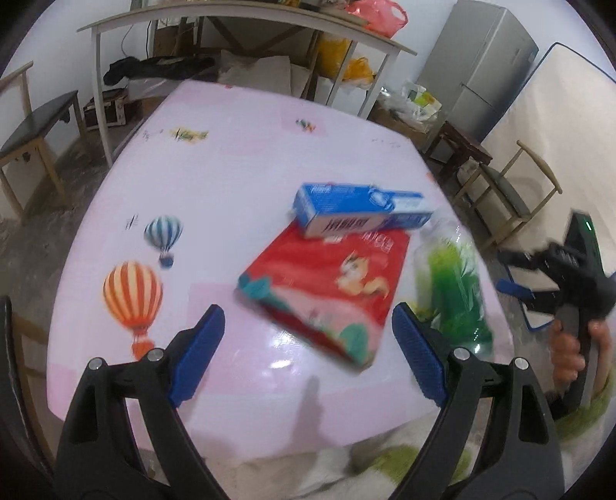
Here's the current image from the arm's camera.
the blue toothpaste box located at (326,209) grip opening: 5.7cm
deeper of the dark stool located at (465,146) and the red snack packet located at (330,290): The dark stool
